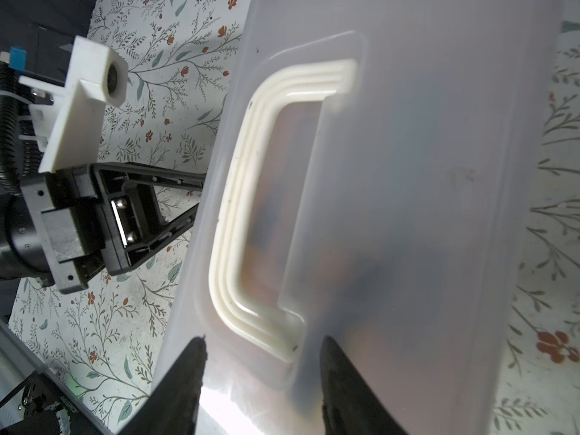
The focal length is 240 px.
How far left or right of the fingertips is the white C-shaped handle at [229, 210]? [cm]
1.6 centimeters left
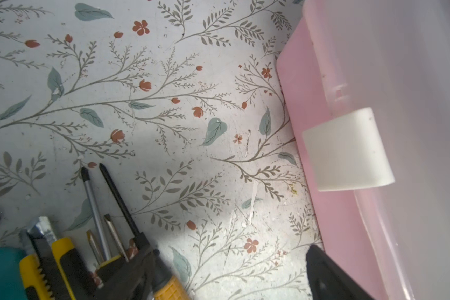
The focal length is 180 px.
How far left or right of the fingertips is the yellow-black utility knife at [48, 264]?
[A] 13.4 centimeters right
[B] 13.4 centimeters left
B
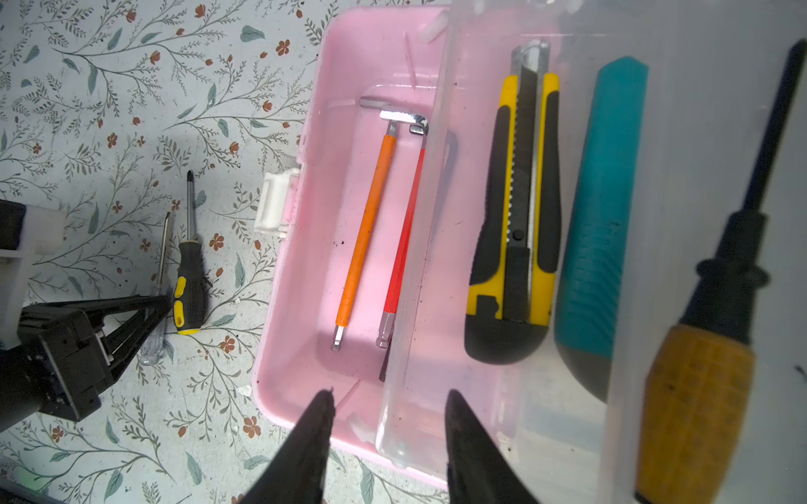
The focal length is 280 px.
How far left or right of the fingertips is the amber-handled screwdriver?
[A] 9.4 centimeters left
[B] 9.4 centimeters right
B
